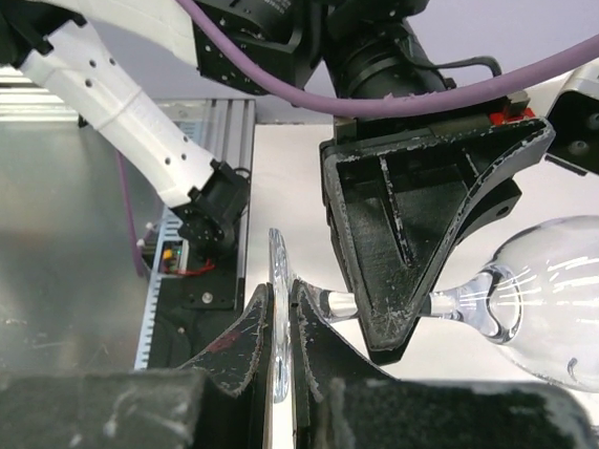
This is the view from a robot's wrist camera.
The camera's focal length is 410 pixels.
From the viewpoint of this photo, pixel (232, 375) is 71 mm away.
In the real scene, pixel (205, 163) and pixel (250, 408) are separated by 445 mm, point to point.
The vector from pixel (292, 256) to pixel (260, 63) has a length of 368 mm.
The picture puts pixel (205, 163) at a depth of 468 mm.
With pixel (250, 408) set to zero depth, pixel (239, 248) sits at 544 mm.
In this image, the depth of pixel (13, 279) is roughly 556 mm.
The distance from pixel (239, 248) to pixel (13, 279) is 315 mm.
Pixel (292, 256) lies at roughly 587 mm from the camera.
